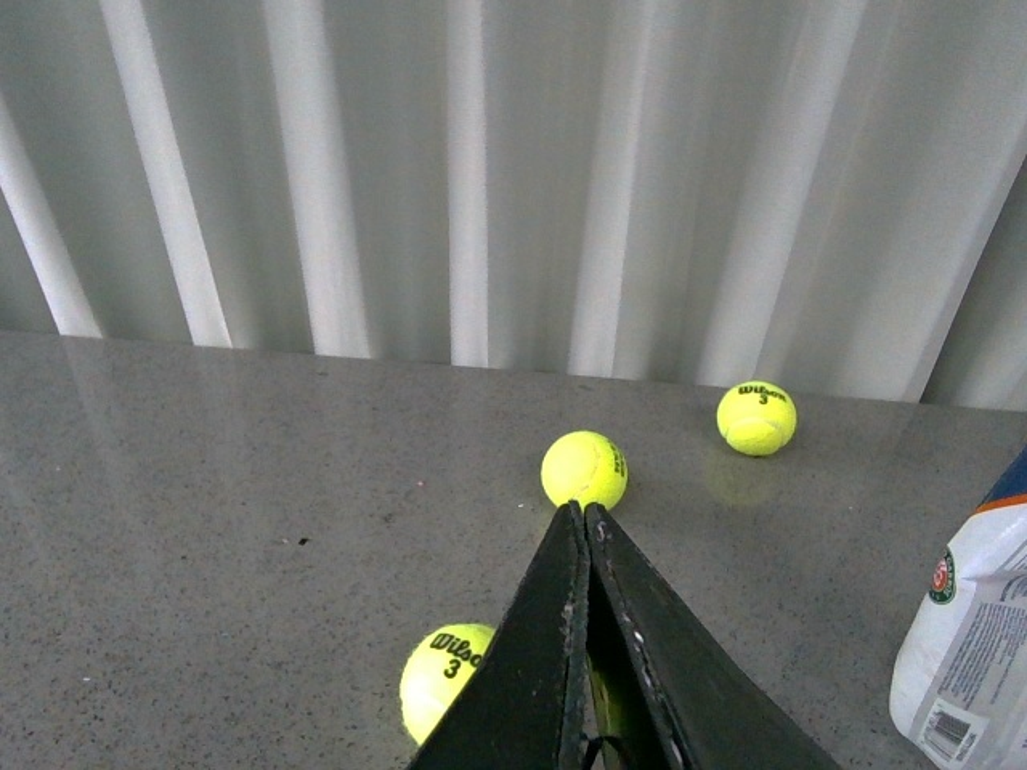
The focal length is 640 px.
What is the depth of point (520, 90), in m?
0.563
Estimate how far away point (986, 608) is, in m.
0.303
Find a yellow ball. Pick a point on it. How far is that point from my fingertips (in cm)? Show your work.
Where the fingertips would meet: pixel (569, 529), depth ~ 10.2 cm
Yellow ball: pixel (758, 417), depth ~ 56.2 cm
Forward = object depth - fingertip depth = 56.2 - 10.2 = 46.0 cm
Right of the fingertips ~ 20.7 cm
Down from the fingertips ~ -0.1 cm
Straight-line distance = sqrt(forward**2 + right**2 + down**2) = sqrt(46.0**2 + 20.7**2 + (-0.1)**2) = 50.4 cm
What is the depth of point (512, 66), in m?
0.550
